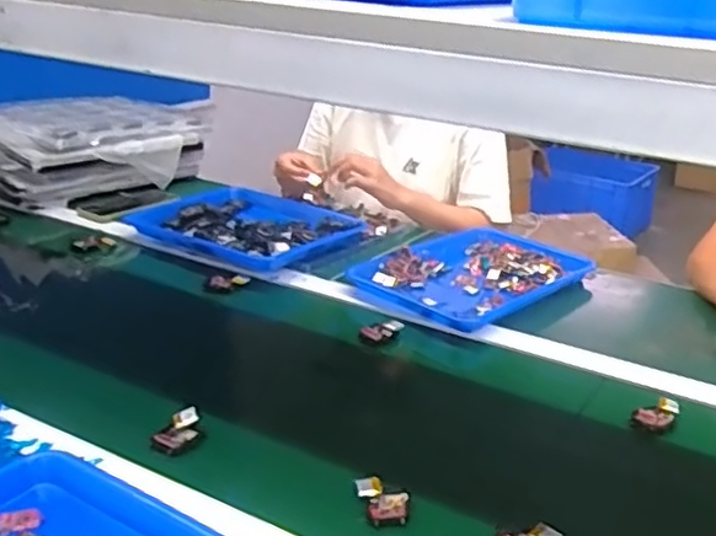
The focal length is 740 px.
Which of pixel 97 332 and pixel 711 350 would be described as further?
pixel 97 332

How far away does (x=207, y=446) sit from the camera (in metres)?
0.74

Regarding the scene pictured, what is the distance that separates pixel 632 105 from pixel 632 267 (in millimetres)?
2125

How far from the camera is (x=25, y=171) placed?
4.357 feet

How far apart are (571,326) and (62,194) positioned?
0.86 metres

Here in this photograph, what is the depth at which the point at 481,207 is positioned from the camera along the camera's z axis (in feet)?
4.22

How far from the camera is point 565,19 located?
39.3 centimetres

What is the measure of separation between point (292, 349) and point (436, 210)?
0.97 m

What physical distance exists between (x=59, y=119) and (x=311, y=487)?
0.96 meters

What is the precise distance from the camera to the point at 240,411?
2209 mm

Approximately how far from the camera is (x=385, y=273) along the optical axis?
3.464ft

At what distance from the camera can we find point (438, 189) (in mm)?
1381

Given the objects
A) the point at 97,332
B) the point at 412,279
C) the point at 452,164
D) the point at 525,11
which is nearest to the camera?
the point at 525,11

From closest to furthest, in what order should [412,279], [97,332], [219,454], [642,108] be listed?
[642,108] < [219,454] < [412,279] < [97,332]

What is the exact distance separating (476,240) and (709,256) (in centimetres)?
36.4

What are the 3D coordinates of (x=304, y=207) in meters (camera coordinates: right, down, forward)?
(-0.084, -0.107, 1.351)

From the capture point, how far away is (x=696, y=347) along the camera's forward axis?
2.962 ft

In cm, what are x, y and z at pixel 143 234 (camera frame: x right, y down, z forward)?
(-31.6, -5.1, 121.3)

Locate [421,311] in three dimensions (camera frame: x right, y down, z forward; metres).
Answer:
(0.088, 0.057, 0.965)

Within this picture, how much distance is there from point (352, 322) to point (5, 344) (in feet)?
2.66

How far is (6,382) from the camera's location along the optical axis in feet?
5.28

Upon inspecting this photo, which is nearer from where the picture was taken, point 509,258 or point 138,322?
point 509,258

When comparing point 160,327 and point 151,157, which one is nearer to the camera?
point 151,157
